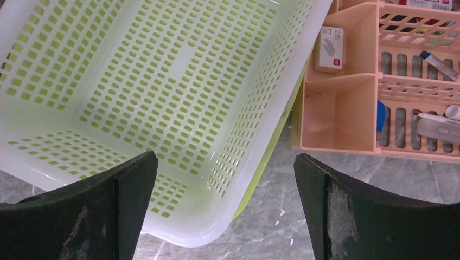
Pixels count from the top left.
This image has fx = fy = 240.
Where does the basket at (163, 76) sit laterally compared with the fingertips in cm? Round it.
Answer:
9 cm to the left.
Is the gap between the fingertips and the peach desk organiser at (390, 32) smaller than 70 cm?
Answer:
Yep.
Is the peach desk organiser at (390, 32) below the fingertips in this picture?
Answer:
Nope.
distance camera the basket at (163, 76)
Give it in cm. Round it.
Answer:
31 cm.
